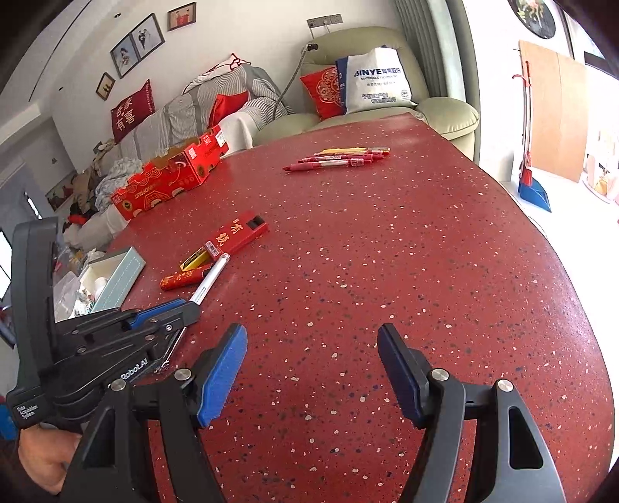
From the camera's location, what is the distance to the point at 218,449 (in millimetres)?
108

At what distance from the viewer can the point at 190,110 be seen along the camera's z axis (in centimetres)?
135.9

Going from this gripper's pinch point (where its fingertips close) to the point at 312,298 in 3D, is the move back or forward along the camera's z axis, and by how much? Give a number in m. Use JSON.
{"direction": "forward", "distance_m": 0.044}

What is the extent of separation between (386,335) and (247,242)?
0.185 m

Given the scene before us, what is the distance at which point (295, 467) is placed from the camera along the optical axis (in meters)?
0.094

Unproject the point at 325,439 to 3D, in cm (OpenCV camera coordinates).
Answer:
(0.7, 9.4, 10.3)

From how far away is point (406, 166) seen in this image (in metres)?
0.278

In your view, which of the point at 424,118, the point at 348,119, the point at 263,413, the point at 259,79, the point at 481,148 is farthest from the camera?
the point at 259,79

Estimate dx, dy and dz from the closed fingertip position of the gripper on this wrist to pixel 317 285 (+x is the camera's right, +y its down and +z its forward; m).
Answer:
(0.003, -0.021, 0.052)

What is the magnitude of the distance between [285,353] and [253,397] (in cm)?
3.6

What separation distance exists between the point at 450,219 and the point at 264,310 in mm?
181

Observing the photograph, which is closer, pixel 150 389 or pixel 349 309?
pixel 150 389

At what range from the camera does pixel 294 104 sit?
136.2 cm

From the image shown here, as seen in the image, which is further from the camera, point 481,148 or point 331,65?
point 331,65

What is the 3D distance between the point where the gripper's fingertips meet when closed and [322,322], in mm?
29

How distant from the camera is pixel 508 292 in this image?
0.126 meters

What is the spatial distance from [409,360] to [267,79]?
193.9 cm

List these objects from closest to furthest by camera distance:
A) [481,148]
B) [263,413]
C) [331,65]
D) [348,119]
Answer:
[263,413], [348,119], [481,148], [331,65]

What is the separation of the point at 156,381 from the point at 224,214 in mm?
238

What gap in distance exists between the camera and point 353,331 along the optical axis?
0.147m

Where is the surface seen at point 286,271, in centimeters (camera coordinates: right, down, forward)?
(-2.1, 0.6, 20.1)

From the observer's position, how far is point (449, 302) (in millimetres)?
139

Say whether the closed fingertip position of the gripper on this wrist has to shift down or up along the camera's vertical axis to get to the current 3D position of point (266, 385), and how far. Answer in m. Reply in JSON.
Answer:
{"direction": "down", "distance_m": 0.039}

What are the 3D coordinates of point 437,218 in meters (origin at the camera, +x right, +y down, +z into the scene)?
(0.116, -0.043, 0.196)

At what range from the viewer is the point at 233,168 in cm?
47.4

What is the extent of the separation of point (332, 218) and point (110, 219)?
79.45 inches

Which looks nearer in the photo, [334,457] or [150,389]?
[150,389]
